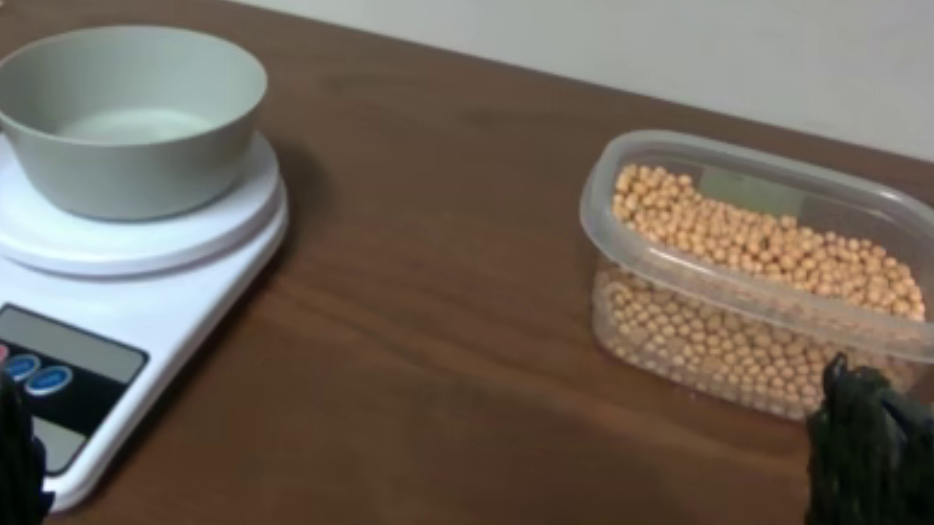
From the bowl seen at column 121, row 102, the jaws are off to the right as seen in the photo.
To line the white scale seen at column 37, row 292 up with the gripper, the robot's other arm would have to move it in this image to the right.
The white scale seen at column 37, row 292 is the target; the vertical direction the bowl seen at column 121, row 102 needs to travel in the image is down.
